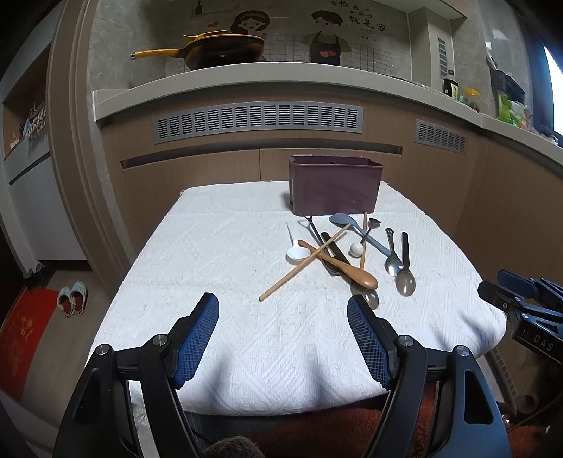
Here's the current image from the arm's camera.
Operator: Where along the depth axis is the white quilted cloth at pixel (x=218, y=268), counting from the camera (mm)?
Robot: 298 mm
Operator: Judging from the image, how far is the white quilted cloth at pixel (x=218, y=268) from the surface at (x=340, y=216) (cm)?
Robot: 24.0 cm
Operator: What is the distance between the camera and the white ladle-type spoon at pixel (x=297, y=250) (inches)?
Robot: 12.9 in
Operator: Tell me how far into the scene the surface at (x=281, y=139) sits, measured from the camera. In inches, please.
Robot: 21.5 in
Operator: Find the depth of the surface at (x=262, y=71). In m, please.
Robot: 0.414 m
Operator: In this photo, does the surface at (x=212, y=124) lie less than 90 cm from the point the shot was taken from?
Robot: yes
